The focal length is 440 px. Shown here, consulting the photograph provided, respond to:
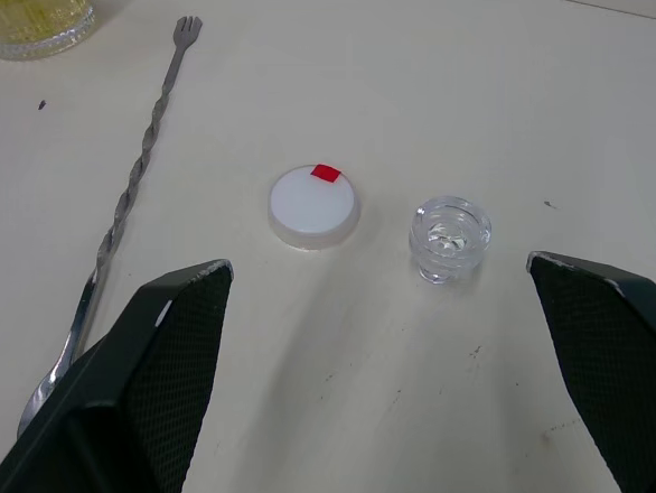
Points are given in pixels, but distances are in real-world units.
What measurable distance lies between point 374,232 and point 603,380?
11.7cm

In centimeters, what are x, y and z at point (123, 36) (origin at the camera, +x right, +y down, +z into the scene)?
(-12.4, -12.8, 26.6)

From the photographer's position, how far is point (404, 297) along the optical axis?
6.60 inches

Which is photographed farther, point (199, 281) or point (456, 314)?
point (456, 314)

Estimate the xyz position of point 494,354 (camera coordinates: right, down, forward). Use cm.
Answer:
(5.8, 3.8, 15.2)

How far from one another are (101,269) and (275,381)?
0.084 meters

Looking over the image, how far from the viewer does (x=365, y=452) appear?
13.8cm

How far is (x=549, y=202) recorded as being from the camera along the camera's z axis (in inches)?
7.49

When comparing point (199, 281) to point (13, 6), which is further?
point (13, 6)

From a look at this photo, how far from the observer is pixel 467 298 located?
0.166 m

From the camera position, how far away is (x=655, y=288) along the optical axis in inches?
2.77

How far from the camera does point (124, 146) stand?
21.3 cm

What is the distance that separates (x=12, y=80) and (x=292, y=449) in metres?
0.248

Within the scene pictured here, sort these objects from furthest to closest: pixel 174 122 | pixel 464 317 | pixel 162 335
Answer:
pixel 174 122, pixel 464 317, pixel 162 335

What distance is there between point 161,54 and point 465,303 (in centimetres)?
21.9

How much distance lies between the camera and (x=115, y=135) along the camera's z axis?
217mm

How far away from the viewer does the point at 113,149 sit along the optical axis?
0.693 ft

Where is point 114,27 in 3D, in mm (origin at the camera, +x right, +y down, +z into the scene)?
(-133, -136, 272)

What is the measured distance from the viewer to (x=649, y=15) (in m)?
0.278

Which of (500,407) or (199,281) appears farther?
(500,407)

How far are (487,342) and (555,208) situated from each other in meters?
0.073

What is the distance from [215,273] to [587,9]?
31.8 centimetres

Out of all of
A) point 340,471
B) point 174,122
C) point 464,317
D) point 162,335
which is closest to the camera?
point 162,335
